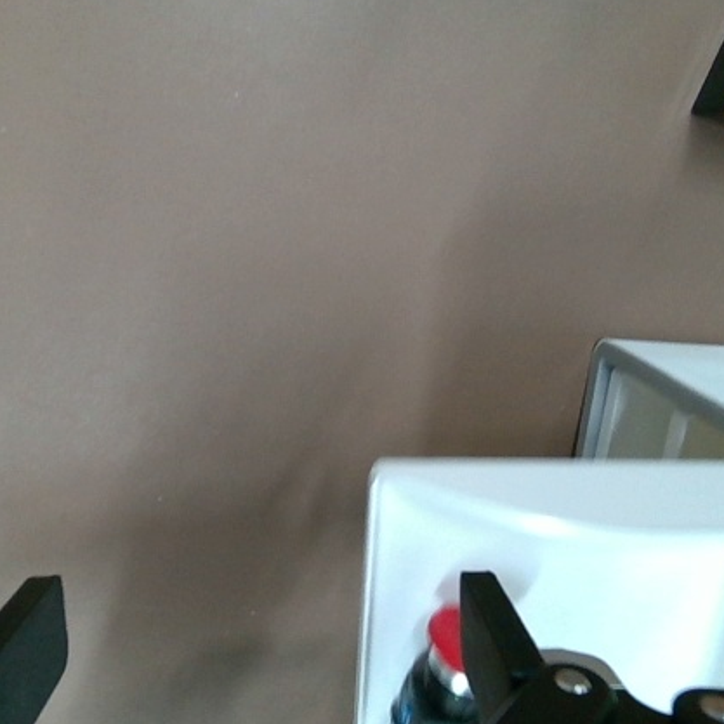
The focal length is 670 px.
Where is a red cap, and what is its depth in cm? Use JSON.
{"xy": [447, 650], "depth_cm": 27.1}
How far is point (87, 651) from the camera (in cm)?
47.7
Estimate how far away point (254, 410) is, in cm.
42.5
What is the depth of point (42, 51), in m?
0.356
